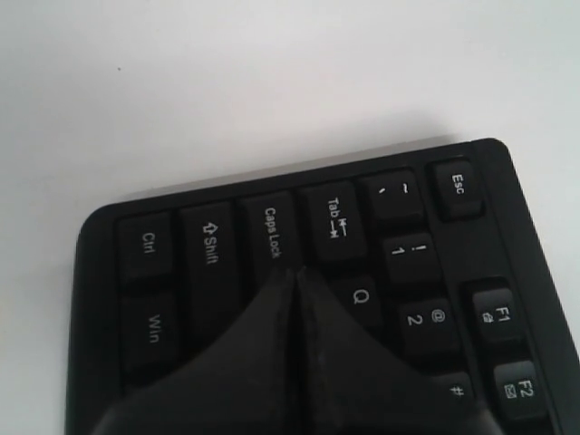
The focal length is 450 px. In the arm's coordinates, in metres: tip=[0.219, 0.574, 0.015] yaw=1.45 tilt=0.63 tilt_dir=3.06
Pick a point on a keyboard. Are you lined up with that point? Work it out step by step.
Keyboard: at (420, 239)
Going straight down, the gripper lands at: (294, 324)
Error right in the image ≈ 0.036 m
Error up in the image ≈ 0.025 m
Image right, in the arm's axes = (cos(yaw), sin(yaw)) = (cos(1.45), sin(1.45)) = (0.121, 0.993)
Image up, in the arm's axes = (-sin(yaw), cos(yaw)) = (-0.993, 0.121)
Move = error right × image right + error up × image up = 0.036 × (0.121, 0.993) + 0.025 × (-0.993, 0.121) = (-0.020, 0.039) m
Goal = tip + move = (0.219, 0.574) + (-0.020, 0.039) = (0.199, 0.613) m
Length of the move = √((-0.020)² + 0.039²) = 0.044 m
Lined up (within 0.02 m)? 0.044 ≥ 0.02, so no
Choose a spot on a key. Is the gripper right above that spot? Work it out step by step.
Key: at (339, 240)
Going straight down, the gripper lands at: (294, 324)
Error right in the image ≈ 0.013 m
Error up in the image ≈ 0.024 m
Image right, in the arm's axes = (cos(yaw), sin(yaw)) = (cos(1.45), sin(1.45)) = (0.121, 0.993)
Image up, in the arm's axes = (-sin(yaw), cos(yaw)) = (-0.993, 0.121)
Move = error right × image right + error up × image up = 0.013 × (0.121, 0.993) + 0.024 × (-0.993, 0.121) = (-0.022, 0.016) m
Goal = tip + move = (0.219, 0.574) + (-0.022, 0.016) = (0.197, 0.590) m
Length of the move = √((-0.022)² + 0.016²) = 0.027 m
Lined up (within 0.02 m)? 0.027 ≥ 0.02, so no
